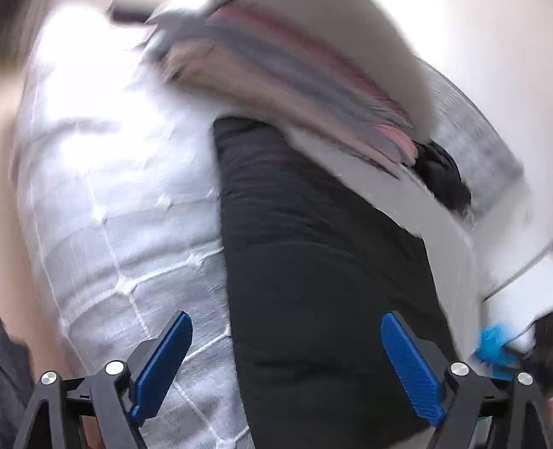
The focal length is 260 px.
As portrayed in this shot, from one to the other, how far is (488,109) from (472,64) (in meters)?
0.421

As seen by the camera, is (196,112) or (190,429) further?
(196,112)

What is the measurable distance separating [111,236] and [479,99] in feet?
8.001

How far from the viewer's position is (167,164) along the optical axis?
309mm

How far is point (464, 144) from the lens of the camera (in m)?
1.597

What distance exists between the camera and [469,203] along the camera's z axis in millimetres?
1241

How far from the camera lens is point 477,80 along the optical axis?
144.9 centimetres

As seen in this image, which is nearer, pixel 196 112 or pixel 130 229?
pixel 130 229

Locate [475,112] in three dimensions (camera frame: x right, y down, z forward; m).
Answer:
(1.551, -0.932, 1.499)

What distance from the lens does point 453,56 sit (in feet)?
4.993

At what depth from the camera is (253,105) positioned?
2.004ft

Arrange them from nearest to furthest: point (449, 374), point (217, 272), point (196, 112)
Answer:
point (449, 374) < point (217, 272) < point (196, 112)

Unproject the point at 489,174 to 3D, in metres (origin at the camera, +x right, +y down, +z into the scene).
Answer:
(1.616, -0.422, 1.494)

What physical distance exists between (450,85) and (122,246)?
2.391 m

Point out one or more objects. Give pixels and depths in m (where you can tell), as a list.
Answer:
- white quilted mattress (116, 204): 0.224 m
- black garment (321, 289)

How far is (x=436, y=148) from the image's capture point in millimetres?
1396

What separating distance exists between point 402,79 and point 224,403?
0.892m

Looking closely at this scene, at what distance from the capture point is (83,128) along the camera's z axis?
26.4cm
